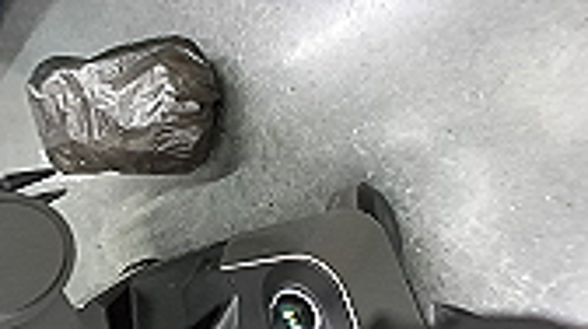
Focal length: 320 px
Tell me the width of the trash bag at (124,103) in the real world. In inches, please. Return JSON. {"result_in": 9.1}
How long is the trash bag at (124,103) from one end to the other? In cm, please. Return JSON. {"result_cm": 32.6}
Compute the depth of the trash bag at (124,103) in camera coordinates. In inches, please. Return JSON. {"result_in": 21.3}
